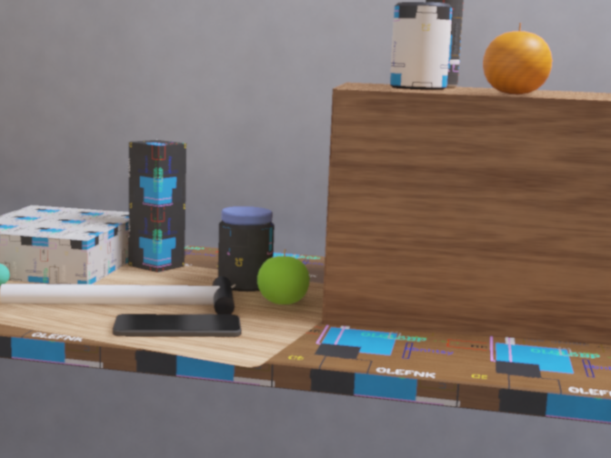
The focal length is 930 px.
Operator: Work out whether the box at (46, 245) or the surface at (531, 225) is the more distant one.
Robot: box at (46, 245)
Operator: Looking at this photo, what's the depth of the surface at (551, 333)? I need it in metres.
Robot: 1.14
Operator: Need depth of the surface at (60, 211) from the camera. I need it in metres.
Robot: 1.50
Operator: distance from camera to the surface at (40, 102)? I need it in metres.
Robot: 1.83
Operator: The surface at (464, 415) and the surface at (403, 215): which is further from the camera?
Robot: surface at (464, 415)
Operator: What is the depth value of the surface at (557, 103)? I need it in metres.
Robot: 1.09
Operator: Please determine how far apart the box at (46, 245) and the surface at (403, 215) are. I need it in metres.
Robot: 0.51
